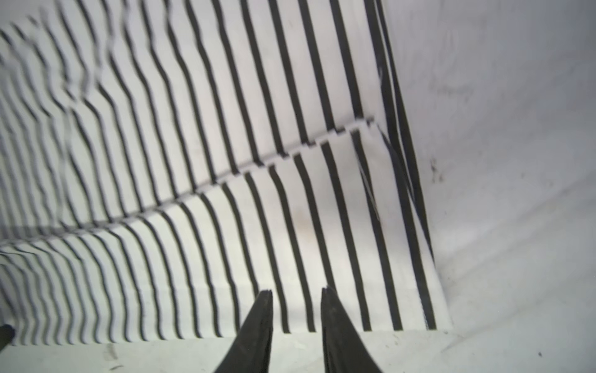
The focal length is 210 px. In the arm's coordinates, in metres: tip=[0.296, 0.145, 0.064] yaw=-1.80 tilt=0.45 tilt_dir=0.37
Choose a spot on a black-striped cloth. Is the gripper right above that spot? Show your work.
Black-striped cloth: at (197, 180)
Where the gripper would land: (312, 251)
Error right in the picture ≈ -0.087 m
Error up in the picture ≈ 0.044 m
Picture right, in the arm's axes = (cos(yaw), sin(yaw)) = (cos(-1.80), sin(-1.80)) = (-0.227, -0.974)
Picture up, in the arm's axes = (-sin(yaw), cos(yaw)) = (0.974, -0.227)
Move = error right * picture right + error up * picture up = -0.087 * (-0.227, -0.974) + 0.044 * (0.974, -0.227) = (0.063, 0.075) m
Goal = tip + move = (0.296, 0.145) + (0.063, 0.075) = (0.359, 0.220) m
Length of the move = sqrt(0.063^2 + 0.075^2) = 0.098 m
Lined up (within 0.02 m)? 0.098 >= 0.02, so no
